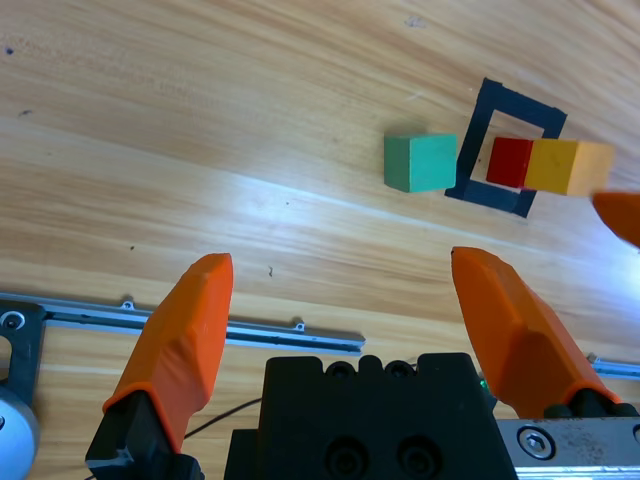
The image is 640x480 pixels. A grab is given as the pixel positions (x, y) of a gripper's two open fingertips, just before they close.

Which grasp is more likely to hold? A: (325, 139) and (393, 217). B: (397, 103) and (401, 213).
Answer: B

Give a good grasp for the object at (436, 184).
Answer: [[379, 118], [438, 197]]

